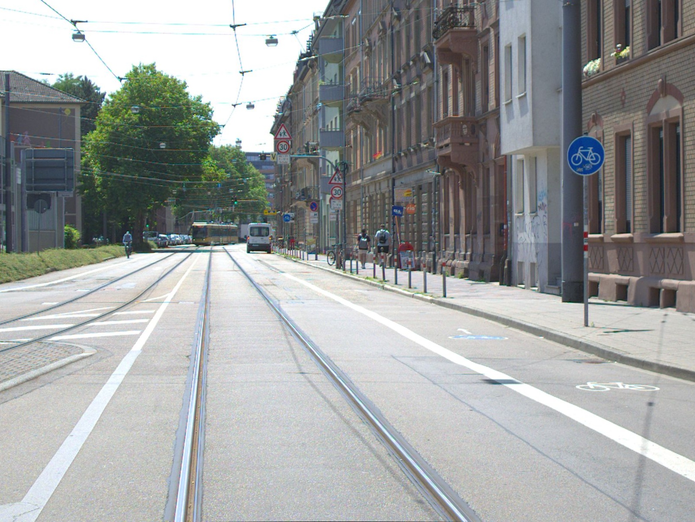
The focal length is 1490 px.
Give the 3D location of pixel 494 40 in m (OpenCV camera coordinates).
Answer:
(4.36, -6.50, 44.24)

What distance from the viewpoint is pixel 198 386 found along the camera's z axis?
14.8 m

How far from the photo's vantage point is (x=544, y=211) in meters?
37.5

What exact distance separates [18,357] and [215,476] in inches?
350

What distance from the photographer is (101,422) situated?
38.9 ft

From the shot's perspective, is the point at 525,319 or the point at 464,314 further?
the point at 464,314

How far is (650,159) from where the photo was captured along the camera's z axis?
92.1 feet

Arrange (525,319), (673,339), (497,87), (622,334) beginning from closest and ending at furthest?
(673,339), (622,334), (525,319), (497,87)

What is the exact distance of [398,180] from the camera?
67.7 meters

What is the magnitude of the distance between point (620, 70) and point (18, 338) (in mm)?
14075

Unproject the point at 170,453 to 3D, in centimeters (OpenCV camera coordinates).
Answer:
(-123, 133, 1037)

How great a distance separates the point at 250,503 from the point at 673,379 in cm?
842

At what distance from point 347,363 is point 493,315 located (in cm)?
1117

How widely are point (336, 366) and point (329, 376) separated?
1.55 m

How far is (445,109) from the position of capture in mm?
55082

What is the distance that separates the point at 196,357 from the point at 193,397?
446 cm

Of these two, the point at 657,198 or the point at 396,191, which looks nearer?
the point at 657,198

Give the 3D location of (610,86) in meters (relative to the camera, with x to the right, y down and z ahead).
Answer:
(5.44, -3.58, 30.86)

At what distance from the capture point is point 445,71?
54.0 meters

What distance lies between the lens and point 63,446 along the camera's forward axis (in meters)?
10.6

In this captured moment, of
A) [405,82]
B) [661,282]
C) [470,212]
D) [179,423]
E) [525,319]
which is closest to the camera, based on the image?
[179,423]

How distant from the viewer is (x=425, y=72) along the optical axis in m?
59.4

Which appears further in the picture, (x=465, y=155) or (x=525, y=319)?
(x=465, y=155)
